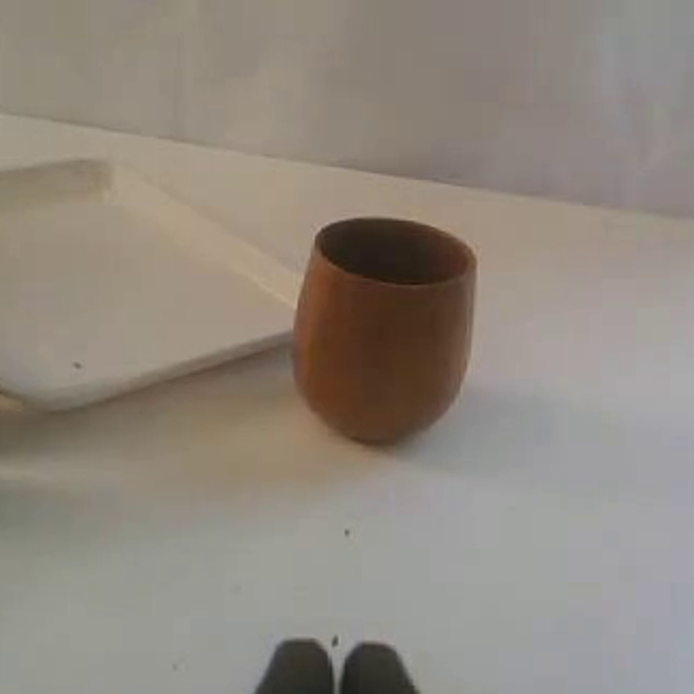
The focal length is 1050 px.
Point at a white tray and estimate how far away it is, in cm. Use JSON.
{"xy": [116, 290], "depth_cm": 53.4}
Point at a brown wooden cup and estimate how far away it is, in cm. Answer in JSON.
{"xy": [386, 305], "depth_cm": 39.6}
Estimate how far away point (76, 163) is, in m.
0.632
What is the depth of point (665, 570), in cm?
39.7
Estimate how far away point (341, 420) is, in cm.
43.1
